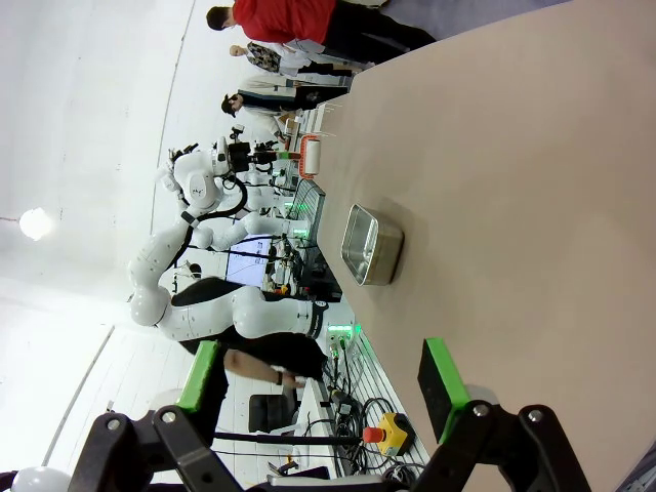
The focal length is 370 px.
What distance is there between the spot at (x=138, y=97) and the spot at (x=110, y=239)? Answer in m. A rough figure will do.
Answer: 1.6 metres
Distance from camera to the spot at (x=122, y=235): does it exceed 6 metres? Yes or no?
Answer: no
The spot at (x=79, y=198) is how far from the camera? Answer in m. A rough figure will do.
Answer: 3.4 metres
